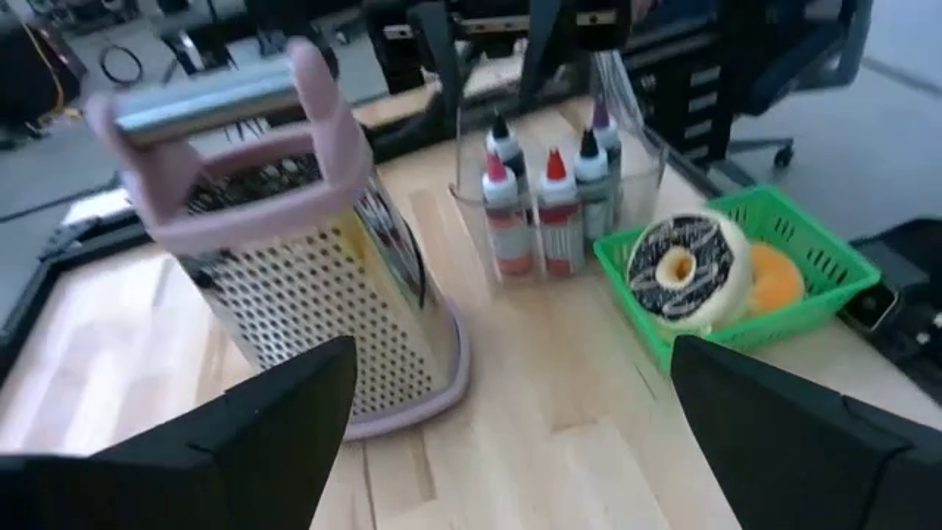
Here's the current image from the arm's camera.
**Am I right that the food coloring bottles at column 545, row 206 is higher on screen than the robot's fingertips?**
Yes.

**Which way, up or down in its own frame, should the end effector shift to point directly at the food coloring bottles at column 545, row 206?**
Down.

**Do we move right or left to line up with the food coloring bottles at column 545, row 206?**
Right.

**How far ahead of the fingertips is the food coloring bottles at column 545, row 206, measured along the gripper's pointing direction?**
~10.9 in.

